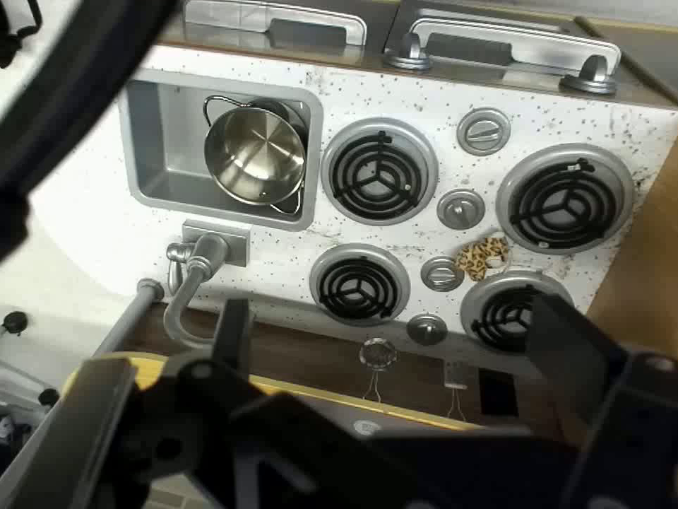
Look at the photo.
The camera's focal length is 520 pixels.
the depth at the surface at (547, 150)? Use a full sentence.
The picture puts the surface at (547, 150) at a depth of 56.0 cm.
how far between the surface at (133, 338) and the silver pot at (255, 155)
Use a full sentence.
The real-world distance between the surface at (133, 338) and the silver pot at (255, 155) is approximately 32.2 cm.
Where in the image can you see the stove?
(425, 237)
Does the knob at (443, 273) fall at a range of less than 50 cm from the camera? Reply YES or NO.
NO
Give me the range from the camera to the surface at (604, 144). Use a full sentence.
The z-distance from the camera to the surface at (604, 144) is 54.9 cm.
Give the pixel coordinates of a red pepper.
I don't see the red pepper anywhere in the frame.
